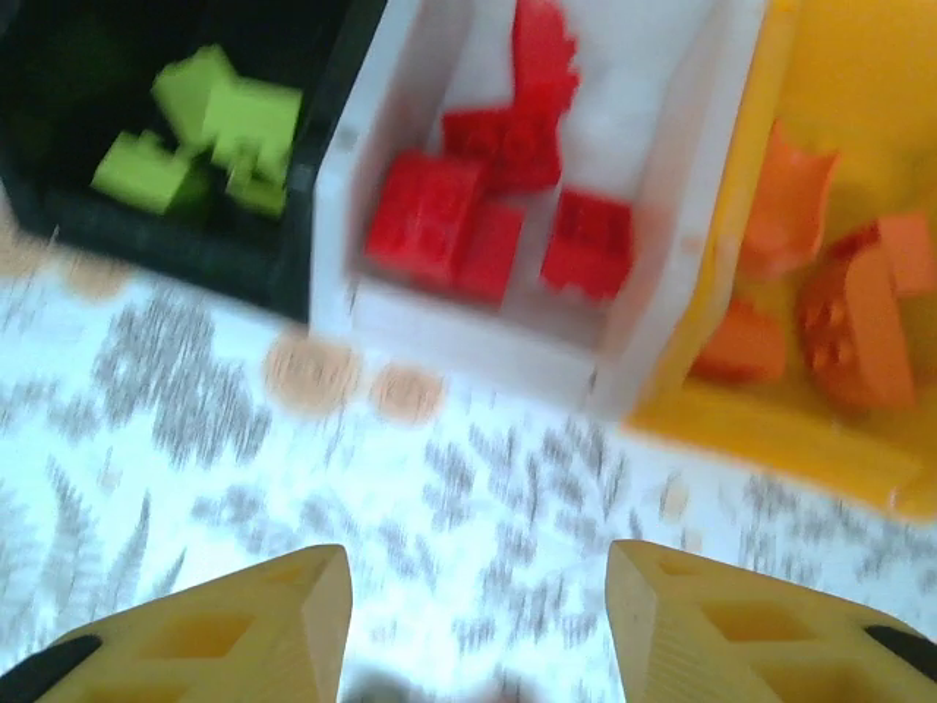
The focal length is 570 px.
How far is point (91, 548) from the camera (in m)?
0.229
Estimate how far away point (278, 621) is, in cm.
6.6
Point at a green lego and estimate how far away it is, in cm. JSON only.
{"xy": [144, 176], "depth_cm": 21.9}
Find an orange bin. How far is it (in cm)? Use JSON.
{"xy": [844, 69], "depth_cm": 22.7}
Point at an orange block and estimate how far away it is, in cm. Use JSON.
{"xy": [743, 352], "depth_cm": 21.2}
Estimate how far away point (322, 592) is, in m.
0.078
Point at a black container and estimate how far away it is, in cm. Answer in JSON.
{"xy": [82, 62], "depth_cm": 21.1}
